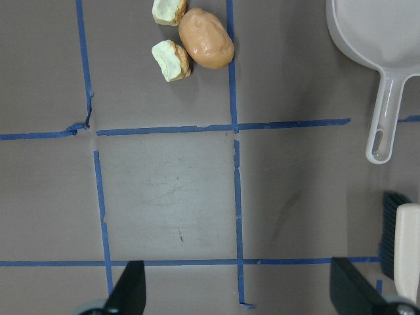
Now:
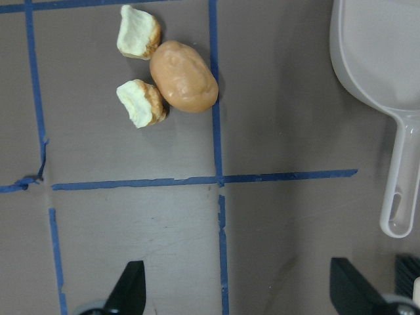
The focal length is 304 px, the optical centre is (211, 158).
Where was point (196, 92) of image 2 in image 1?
[216, 49]
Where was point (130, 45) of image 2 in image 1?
[162, 12]
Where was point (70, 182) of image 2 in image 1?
[111, 129]
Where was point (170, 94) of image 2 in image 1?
[195, 51]
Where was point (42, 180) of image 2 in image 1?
[88, 127]
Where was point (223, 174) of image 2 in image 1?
[238, 122]
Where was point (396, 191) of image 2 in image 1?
[378, 128]
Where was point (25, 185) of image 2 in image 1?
[75, 131]
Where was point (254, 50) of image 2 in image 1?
[264, 16]
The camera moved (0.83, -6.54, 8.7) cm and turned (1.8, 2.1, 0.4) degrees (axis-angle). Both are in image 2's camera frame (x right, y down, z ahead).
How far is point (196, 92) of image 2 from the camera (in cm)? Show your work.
Same point in image 1: (216, 49)
Lens distortion: small
Corrected for the turn = (216, 49) rotated by (-1.8, -2.1, -0.4) degrees = (204, 60)
Disparity in y = 60 − 92 = -32 px
Pixels from centre = 60 − 158 = -98 px
Depth = (focal length × move down − pixels from centre × move ahead) ÷ disparity = (304 × (-6.54) − (-98) × 8.7) ÷ (-32) = (-1988.16 − (-852.6)) ÷ (-32) = -1135.56 ÷ (-32) = 35.5 cm
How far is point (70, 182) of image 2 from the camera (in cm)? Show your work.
Same point in image 1: (111, 129)
Lens distortion: small
Corrected for the turn = (111, 129) rotated by (-1.8, -2.1, -0.4) degrees = (99, 139)
Disparity in y = 139 − 182 = -43 px
Pixels from centre = 139 − 158 = -19 px
Depth = (focal length × move down − pixels from centre × move ahead) ÷ disparity = (304 × (-6.54) − (-19) × 8.7) ÷ (-43) = (-1988.16 − (-165.3)) ÷ (-43) = -1822.86 ÷ (-43) = 42.4 cm
